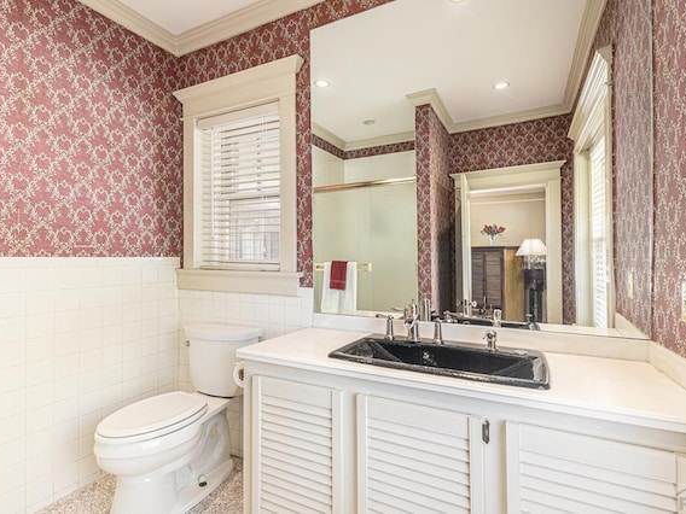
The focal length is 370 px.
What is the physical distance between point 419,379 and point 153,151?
216cm

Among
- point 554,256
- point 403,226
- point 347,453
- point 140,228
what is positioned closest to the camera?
point 347,453

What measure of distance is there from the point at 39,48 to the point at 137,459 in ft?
6.59

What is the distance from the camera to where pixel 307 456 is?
1.43 metres

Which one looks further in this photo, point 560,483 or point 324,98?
point 324,98

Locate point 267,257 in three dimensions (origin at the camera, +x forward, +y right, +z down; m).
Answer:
(2.27, -0.47, 0.00)

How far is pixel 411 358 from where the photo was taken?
1.66m

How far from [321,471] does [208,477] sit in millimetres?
979

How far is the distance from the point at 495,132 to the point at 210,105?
1.75 m

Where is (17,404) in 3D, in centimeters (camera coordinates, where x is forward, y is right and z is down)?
(172, -154, 70)

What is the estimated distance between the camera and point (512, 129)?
166cm

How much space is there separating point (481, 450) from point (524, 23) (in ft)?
5.57

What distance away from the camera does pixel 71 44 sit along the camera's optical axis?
1.93 meters

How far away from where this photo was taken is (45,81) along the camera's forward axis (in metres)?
1.82

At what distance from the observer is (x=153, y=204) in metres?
2.37

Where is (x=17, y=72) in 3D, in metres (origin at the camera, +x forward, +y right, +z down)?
(1.72, -1.54, -0.87)

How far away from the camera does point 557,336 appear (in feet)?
5.12

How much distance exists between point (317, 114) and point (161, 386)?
1.99 metres

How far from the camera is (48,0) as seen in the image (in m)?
1.83

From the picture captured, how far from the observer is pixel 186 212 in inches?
97.6

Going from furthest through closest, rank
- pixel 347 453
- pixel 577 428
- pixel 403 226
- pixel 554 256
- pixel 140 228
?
pixel 140 228 > pixel 403 226 > pixel 554 256 > pixel 347 453 > pixel 577 428

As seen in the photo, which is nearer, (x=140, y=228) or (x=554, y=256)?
(x=554, y=256)

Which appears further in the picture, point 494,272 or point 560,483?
point 494,272
